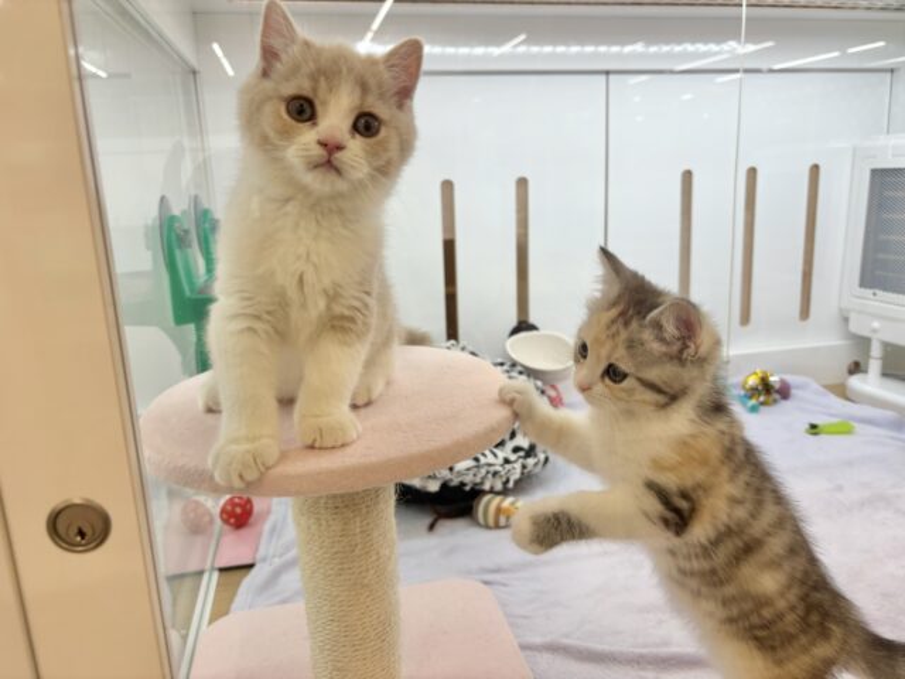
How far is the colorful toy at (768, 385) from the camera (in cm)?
121.7
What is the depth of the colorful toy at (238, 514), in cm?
86.6
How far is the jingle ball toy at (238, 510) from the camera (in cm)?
86.6
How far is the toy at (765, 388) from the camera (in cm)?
121.7
